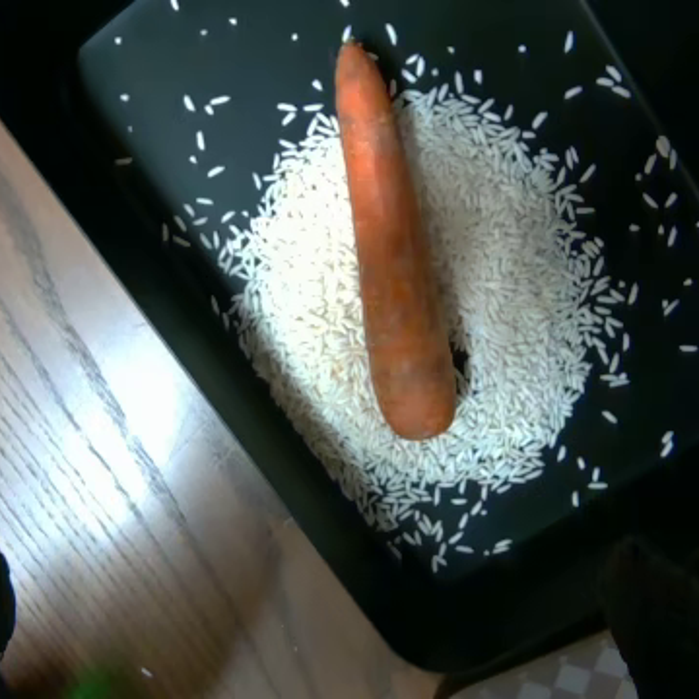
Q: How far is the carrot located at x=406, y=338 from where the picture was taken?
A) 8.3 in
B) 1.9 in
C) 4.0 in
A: A) 8.3 in
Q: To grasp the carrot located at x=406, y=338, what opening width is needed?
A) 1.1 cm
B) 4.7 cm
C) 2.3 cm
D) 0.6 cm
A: C) 2.3 cm
